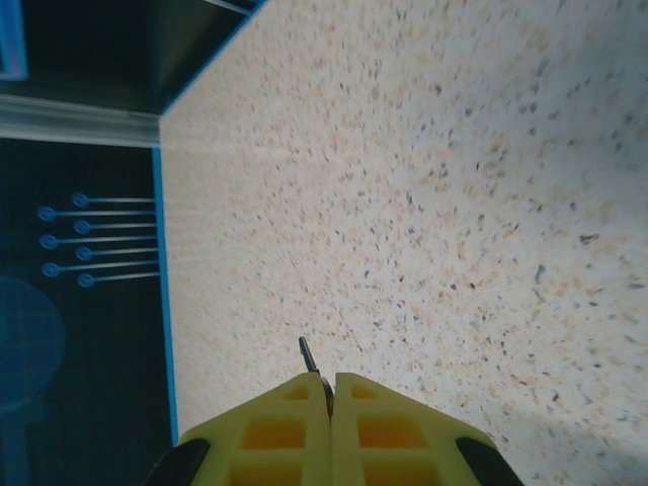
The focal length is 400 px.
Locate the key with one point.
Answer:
(308, 356)

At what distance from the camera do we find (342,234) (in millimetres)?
216

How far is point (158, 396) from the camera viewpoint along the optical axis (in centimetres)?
59.3

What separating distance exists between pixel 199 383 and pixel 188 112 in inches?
11.58

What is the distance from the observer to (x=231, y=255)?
34.5 cm

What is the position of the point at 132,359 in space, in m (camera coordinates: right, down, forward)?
(-0.281, 0.164, 0.572)

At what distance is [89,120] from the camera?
0.516 meters

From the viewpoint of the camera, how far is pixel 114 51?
0.376 metres

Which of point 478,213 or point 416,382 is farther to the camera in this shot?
point 416,382

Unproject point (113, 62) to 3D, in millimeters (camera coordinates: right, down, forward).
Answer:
(-214, -187, 397)

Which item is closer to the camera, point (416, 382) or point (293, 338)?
point (416, 382)

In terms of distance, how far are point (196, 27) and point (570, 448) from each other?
0.384 m

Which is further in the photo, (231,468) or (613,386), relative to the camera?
(613,386)

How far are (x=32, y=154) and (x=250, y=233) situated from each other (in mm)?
387

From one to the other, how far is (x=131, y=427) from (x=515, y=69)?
644 millimetres

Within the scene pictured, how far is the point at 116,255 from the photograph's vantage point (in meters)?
0.561

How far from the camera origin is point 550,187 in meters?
0.127

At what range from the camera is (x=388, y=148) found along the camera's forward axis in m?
0.184
